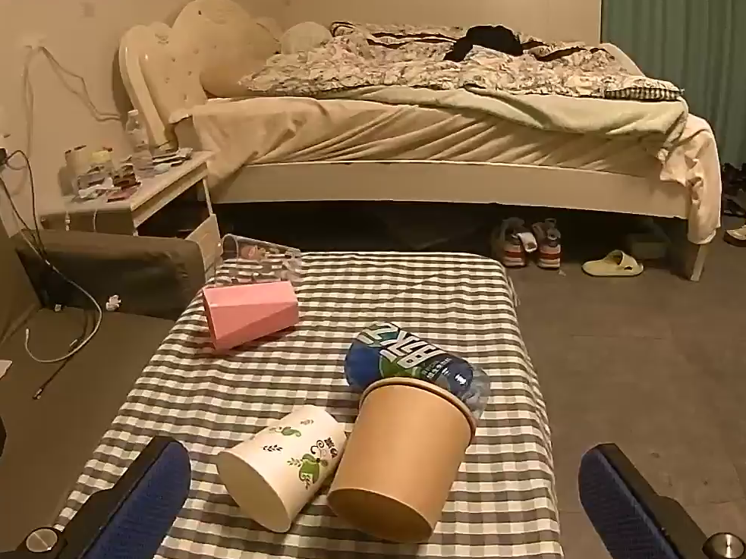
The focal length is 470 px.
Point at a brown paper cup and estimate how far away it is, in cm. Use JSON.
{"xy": [410, 436], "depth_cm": 29.1}
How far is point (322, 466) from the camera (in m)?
0.32
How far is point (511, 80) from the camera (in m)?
1.42
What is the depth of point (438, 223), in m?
1.83
